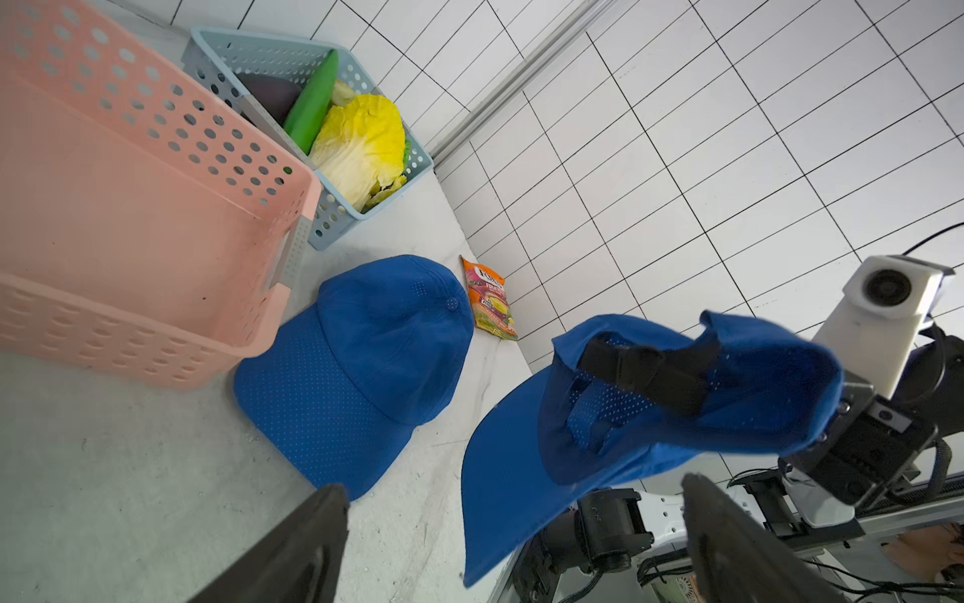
Prompt: Assuming x increases rightward, does the pink basket near (158,206) have a larger x-coordinate than the image's centre pixel?
Response: no

Prompt: Which way, left or right, should the robot turn its wrist to bring the pink basket near (158,206) to the middle of the picture?
Response: left

